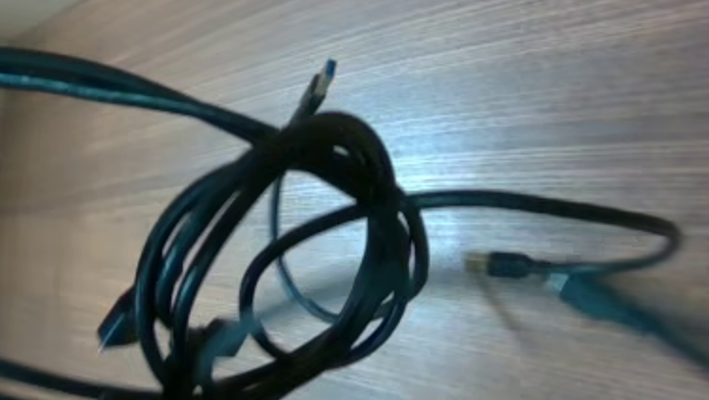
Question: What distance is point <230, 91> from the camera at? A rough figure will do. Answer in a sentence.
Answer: The depth of point <230, 91> is 0.53 meters.

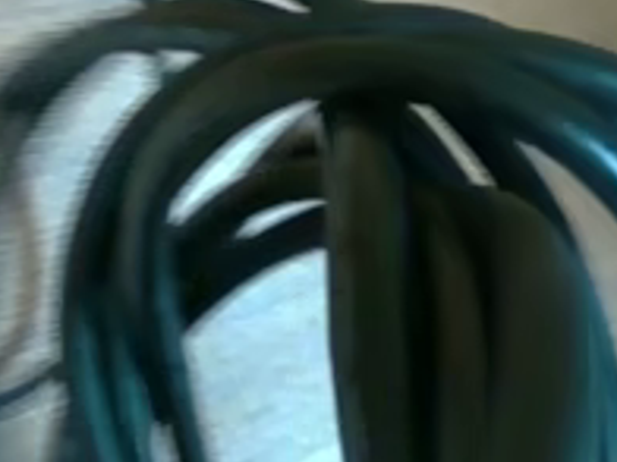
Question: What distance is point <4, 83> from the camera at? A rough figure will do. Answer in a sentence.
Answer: The depth of point <4, 83> is 0.33 meters.

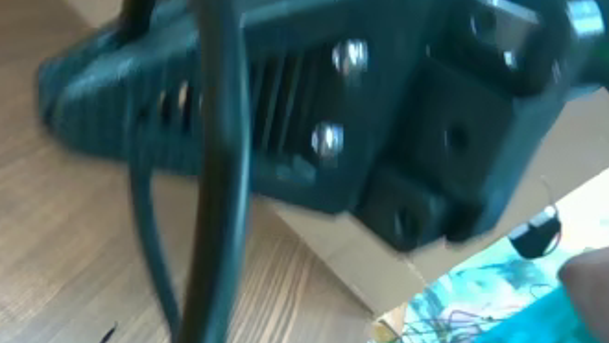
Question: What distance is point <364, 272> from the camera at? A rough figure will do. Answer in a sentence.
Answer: The depth of point <364, 272> is 0.98 meters.

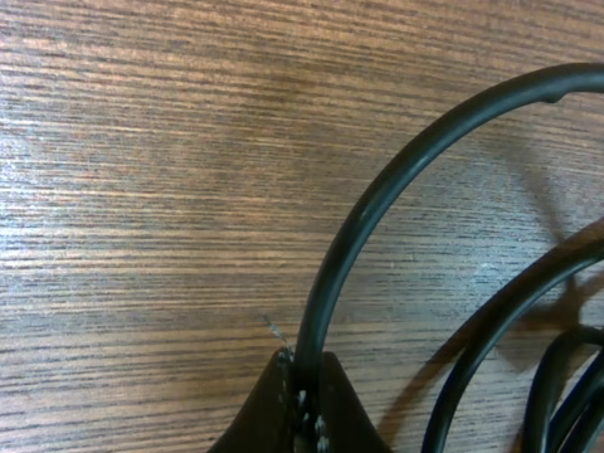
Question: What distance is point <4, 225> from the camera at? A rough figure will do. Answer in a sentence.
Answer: The depth of point <4, 225> is 0.09 meters.

